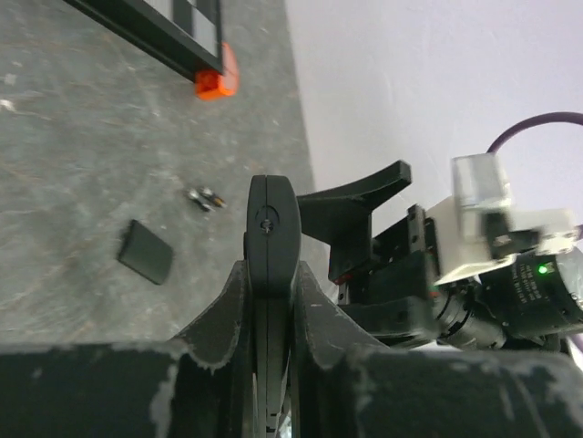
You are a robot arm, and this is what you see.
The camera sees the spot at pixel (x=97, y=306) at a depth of 11.4 inches.
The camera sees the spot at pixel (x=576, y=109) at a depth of 25.6 inches.
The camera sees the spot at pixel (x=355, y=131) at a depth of 30.6 inches.
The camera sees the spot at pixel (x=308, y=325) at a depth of 3.4 inches.
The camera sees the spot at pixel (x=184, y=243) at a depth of 15.5 inches.
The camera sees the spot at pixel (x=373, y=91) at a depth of 29.6 inches.
